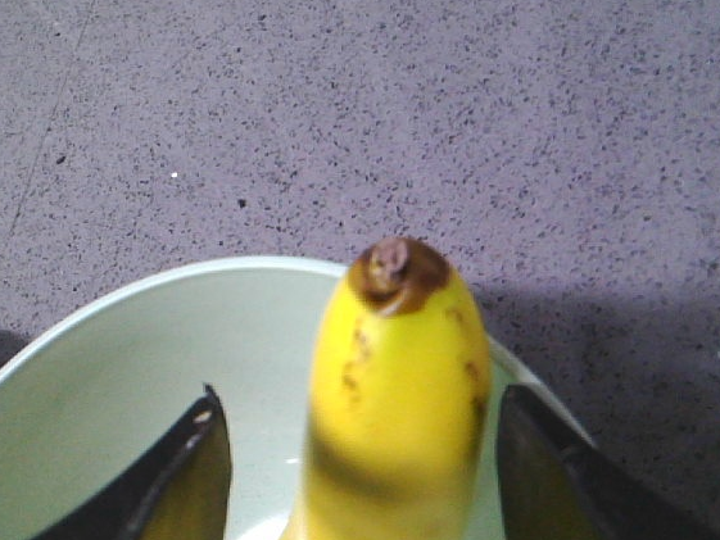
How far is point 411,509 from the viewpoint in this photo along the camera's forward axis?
119 millimetres

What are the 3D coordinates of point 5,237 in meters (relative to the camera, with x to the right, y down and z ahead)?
(-0.197, -0.018, 0.349)

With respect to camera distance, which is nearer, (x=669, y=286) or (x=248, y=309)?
(x=248, y=309)

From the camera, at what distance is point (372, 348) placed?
11.1 cm

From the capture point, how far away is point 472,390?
113 mm

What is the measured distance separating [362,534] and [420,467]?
0.068 feet

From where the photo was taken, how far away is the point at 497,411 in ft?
0.371

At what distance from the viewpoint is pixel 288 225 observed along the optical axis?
0.290 m

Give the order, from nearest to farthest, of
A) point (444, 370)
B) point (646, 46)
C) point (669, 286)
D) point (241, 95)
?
point (444, 370) < point (669, 286) < point (646, 46) < point (241, 95)

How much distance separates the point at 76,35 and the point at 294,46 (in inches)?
6.75

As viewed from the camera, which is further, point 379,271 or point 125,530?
point 379,271

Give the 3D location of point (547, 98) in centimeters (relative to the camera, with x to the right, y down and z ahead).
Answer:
(8.1, -7.4, 27.4)

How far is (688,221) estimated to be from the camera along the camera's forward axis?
0.232 m

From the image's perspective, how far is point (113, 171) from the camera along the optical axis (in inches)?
13.57

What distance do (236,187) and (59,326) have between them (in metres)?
0.149

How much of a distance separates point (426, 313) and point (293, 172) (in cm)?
20.5

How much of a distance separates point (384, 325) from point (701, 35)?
0.758 feet

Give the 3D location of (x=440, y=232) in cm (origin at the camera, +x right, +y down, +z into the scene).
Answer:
(3.4, -1.6, 26.3)

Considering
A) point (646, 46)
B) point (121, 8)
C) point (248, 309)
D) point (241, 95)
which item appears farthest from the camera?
point (121, 8)

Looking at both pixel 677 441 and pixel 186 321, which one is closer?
pixel 186 321

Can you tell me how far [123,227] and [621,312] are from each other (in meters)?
0.239

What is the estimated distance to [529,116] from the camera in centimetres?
27.3

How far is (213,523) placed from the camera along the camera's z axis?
4.01 inches
